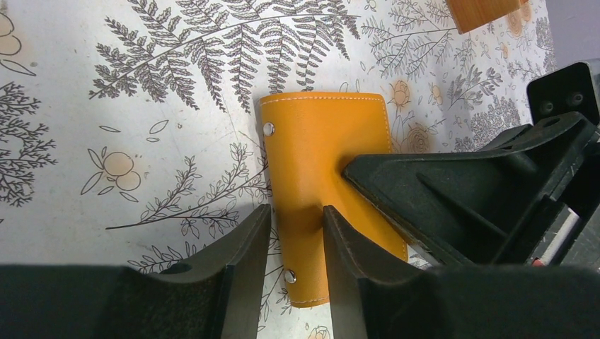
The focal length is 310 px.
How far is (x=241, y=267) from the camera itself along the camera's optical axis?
8.1 cm

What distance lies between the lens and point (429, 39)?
24.3cm

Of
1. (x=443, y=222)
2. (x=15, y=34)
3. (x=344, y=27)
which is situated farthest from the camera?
(x=344, y=27)

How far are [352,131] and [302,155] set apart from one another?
35 mm

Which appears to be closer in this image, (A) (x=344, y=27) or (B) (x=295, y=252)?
(B) (x=295, y=252)

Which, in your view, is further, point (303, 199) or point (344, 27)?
point (344, 27)

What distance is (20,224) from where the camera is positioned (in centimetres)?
10.2

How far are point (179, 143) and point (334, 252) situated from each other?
81 mm

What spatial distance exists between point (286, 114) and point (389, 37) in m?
0.121

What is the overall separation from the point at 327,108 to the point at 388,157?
1.57 inches

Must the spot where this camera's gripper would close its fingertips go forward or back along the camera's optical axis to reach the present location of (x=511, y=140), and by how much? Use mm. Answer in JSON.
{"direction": "forward", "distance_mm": 26}

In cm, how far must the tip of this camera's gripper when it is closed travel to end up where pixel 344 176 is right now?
2.9

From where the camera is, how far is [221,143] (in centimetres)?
14.3

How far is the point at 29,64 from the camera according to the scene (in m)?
0.107

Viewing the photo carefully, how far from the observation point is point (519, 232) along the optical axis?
0.457ft

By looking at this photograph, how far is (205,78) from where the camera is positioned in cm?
14.1

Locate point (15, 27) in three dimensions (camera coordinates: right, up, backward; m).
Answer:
(-0.099, 0.051, -0.105)

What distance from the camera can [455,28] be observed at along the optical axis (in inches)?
10.47

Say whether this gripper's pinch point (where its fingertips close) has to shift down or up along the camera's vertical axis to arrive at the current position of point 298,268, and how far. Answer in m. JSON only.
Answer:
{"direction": "down", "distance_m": 0.028}

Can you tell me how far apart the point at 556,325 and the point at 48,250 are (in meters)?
0.138

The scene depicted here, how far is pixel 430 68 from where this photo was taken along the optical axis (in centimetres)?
24.1

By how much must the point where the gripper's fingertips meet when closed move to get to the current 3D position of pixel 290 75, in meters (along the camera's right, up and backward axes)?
(-0.004, 0.072, -0.018)

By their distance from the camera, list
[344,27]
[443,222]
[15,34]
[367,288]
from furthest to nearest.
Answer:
1. [344,27]
2. [443,222]
3. [15,34]
4. [367,288]

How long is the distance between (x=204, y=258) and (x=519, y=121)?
366 mm

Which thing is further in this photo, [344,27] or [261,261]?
[344,27]

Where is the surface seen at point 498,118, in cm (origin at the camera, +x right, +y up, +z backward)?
(19.5, 5.4, -29.9)

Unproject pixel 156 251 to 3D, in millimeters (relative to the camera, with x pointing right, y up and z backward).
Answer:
(-60, -32, -124)
